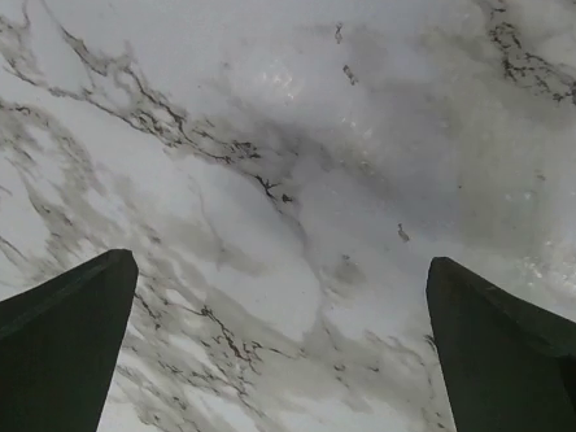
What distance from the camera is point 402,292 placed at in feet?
0.577

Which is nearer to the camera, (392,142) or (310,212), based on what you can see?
(392,142)

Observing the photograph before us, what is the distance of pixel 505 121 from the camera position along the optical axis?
142 mm

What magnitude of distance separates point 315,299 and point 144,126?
0.089m

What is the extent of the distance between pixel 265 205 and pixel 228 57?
0.052m

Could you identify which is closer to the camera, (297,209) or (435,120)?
(435,120)

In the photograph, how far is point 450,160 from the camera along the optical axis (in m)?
0.151

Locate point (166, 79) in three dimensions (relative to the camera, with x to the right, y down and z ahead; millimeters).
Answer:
(-41, -47, 174)

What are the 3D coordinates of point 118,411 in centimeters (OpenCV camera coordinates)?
(-8.6, 10.0, 26.1)

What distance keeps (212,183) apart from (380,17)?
0.082m

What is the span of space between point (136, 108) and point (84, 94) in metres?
0.022

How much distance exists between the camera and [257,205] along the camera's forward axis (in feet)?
0.596

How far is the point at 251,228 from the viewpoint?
187 mm

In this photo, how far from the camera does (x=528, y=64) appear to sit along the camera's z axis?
134mm

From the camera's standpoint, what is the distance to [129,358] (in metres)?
0.241

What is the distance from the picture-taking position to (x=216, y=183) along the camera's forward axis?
0.184m

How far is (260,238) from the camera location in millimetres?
187

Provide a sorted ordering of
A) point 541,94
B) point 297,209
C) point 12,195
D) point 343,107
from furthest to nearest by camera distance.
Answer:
1. point 12,195
2. point 297,209
3. point 343,107
4. point 541,94

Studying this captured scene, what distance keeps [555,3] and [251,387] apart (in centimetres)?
18.0

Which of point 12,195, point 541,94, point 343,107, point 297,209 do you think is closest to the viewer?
point 541,94

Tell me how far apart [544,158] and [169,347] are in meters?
0.169

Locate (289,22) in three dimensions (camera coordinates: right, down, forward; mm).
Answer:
(1, -58, 151)
